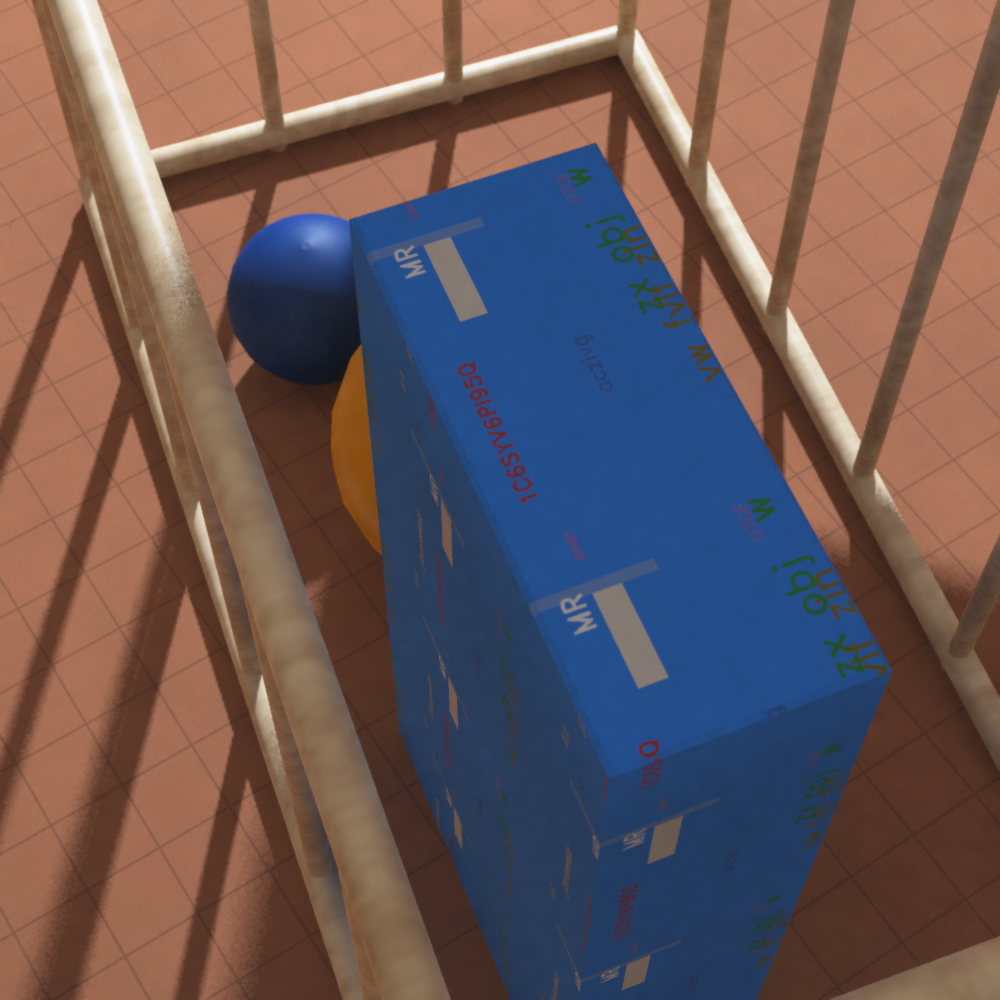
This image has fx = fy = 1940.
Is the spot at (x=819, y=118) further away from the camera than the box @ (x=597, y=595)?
yes
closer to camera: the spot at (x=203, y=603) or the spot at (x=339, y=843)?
the spot at (x=339, y=843)
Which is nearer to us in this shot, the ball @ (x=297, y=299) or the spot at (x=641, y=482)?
the spot at (x=641, y=482)
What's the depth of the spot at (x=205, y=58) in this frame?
approximately 51.7 centimetres
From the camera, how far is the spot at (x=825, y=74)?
approximately 39.3 centimetres
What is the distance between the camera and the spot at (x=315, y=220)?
approximately 44.1 centimetres
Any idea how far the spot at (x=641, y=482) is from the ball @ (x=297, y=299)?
approximately 20.2 centimetres
